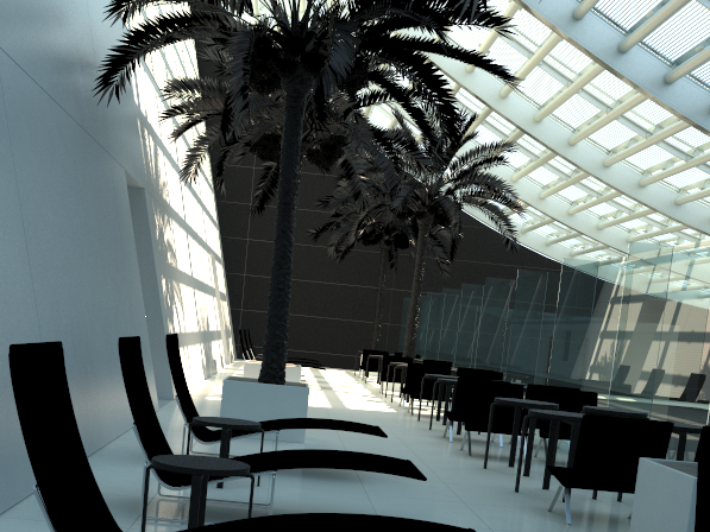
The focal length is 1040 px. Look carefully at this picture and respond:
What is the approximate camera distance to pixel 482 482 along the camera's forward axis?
9.93 meters

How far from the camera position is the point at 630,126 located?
871 inches

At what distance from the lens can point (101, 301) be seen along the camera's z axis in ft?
35.8

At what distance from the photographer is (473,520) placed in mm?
7691

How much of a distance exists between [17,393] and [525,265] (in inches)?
1362

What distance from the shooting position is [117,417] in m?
10.7

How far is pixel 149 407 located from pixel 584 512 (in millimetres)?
3878

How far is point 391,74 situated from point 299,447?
32.2 feet

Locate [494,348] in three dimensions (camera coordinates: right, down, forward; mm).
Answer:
(2734, 1629, 20583)

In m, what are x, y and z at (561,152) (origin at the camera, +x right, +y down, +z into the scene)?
(4.74, -2.53, 25.01)

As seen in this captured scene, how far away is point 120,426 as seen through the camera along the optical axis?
35.6 feet

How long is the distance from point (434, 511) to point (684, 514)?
216 centimetres

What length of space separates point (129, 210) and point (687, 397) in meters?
7.52

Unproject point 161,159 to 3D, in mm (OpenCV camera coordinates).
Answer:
(-3561, -1913, 19539)

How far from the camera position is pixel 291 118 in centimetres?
1257

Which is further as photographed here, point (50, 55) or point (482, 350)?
point (482, 350)

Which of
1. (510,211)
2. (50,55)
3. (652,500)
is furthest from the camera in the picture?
(510,211)

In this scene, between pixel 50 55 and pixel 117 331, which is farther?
pixel 117 331

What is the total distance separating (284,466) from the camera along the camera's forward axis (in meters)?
6.56

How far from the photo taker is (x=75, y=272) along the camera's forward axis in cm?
974

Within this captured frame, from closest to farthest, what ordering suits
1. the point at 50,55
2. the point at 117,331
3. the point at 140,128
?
the point at 50,55 < the point at 117,331 < the point at 140,128

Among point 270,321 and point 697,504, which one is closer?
point 697,504

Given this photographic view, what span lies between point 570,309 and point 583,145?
35.6ft
